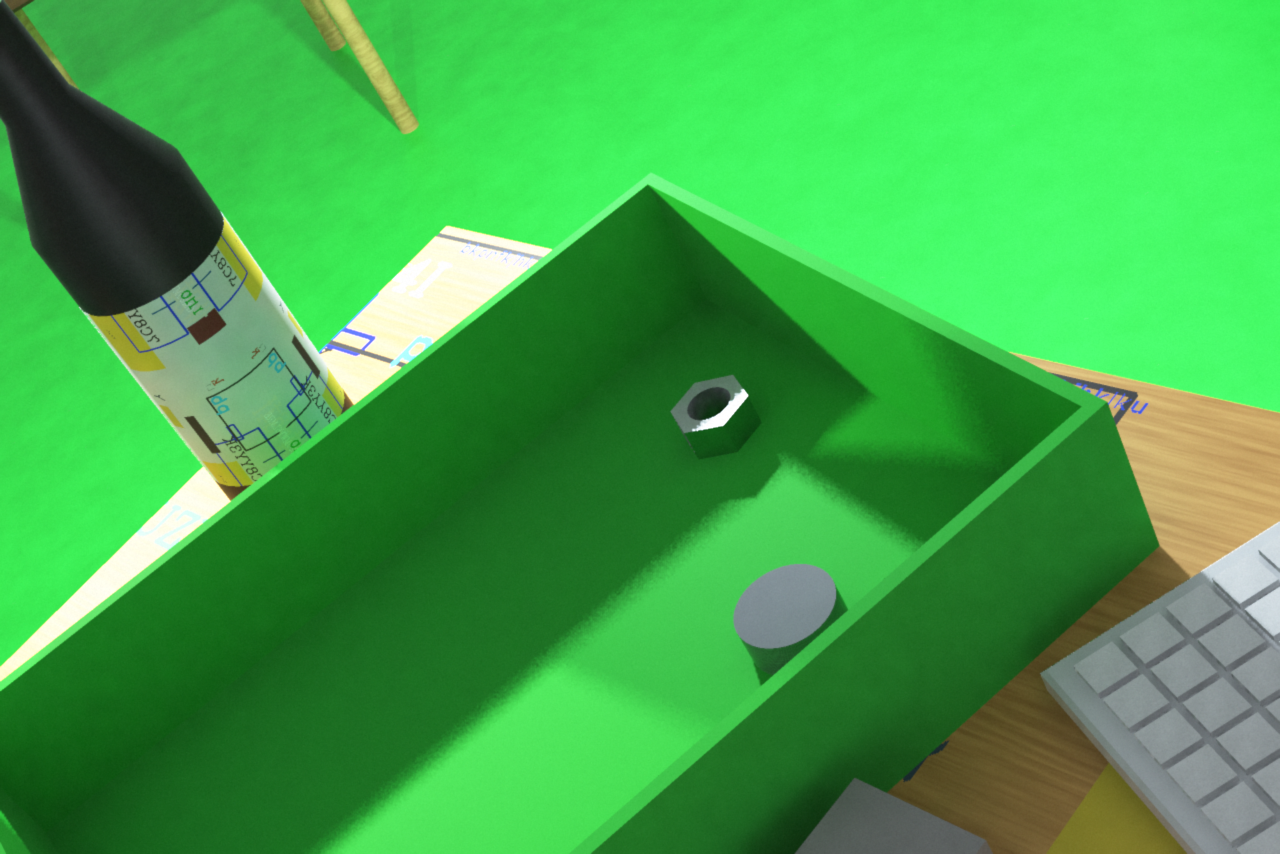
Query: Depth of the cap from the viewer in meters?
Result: 0.740
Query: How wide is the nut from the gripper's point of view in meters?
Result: 0.032
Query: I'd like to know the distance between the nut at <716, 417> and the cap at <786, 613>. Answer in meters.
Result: 0.130
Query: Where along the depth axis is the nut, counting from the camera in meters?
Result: 0.843
